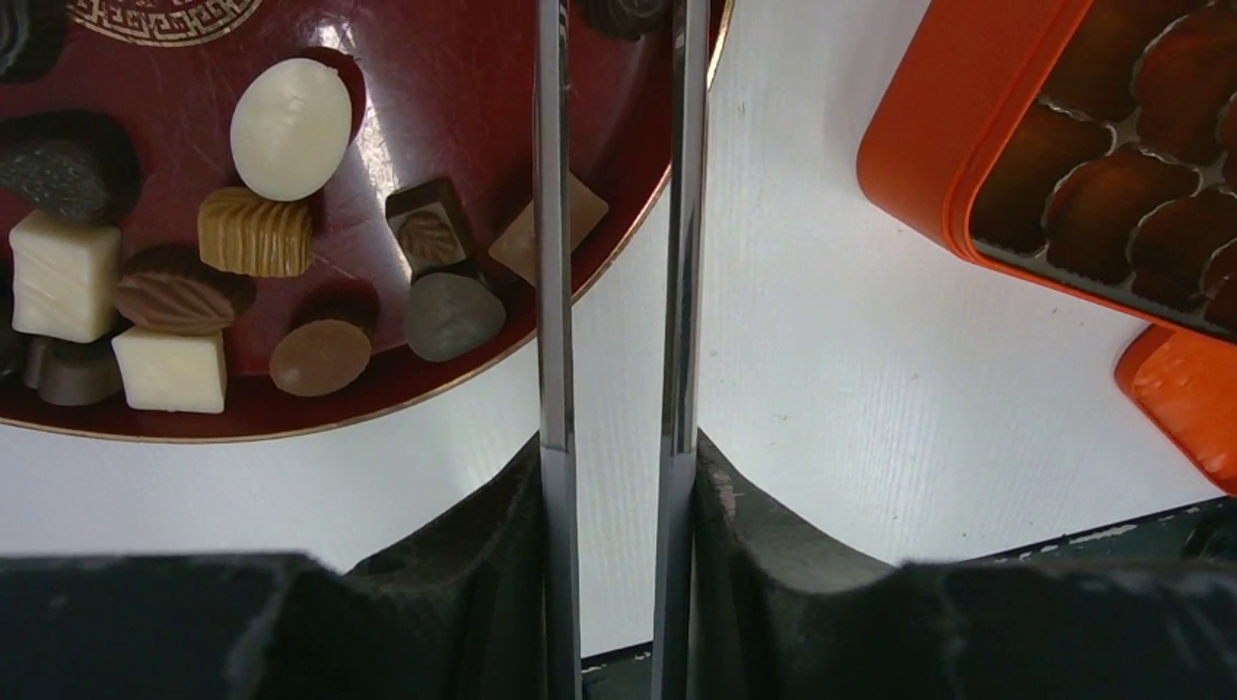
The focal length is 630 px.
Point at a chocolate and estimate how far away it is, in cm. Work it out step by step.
Position in the image: (256, 234)
Opposite edges: (255, 194), (255, 276)
Span in pixels = 276 - 194 = 82 px
True span ~ 2.3 cm
Distance = focal length * true span / span in pixels = 630 * 2.3 / 82 = 17.7 cm
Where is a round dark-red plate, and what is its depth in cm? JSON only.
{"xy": [438, 88], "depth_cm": 18.4}
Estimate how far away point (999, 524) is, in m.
0.37
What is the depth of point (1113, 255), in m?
0.22
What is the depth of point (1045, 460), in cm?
34.3
